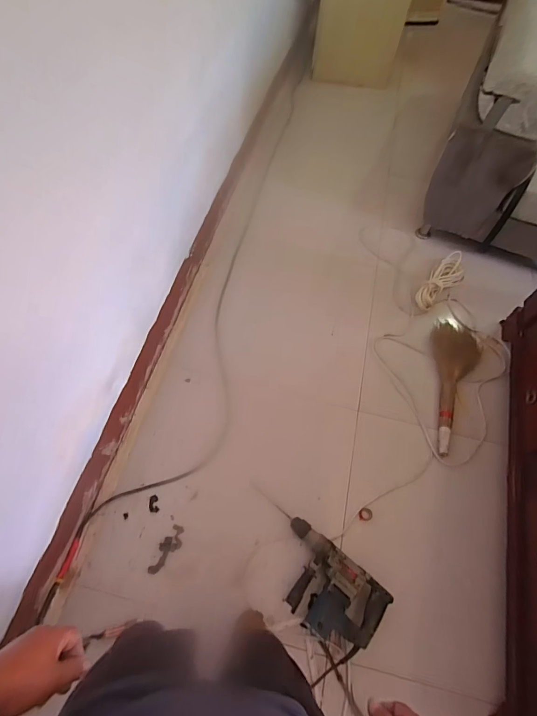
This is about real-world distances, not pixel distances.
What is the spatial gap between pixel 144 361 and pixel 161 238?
0.45m

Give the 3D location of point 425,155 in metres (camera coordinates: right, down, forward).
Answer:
(0.916, -1.180, 2.155)

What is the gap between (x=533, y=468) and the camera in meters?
1.16

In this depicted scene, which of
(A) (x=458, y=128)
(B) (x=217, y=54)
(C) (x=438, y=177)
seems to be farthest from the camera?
(C) (x=438, y=177)

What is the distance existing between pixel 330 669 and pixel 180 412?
90.4cm

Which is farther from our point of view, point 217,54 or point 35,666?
point 217,54

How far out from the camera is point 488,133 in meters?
1.43

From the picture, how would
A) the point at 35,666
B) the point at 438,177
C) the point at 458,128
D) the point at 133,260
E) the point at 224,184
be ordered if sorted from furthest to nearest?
the point at 224,184 > the point at 438,177 > the point at 458,128 > the point at 133,260 > the point at 35,666

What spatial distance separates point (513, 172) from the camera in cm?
149.4

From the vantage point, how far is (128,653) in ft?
1.97

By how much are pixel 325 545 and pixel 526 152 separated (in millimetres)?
1623

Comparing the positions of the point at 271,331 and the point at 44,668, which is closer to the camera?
the point at 44,668

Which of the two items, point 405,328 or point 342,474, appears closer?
point 342,474

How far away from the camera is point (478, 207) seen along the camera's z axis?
1646 mm

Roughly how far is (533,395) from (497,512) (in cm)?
41.7

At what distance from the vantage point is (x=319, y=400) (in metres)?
1.47

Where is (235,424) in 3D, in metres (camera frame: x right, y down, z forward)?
(-0.123, 0.251, 1.387)

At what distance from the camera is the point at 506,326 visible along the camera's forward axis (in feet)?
5.25

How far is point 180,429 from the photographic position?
1.35m

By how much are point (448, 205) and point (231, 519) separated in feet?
5.37

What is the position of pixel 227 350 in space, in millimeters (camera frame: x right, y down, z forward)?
(-168, -29, 1507)

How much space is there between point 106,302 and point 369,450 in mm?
1022

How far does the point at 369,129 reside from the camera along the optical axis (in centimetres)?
231.2
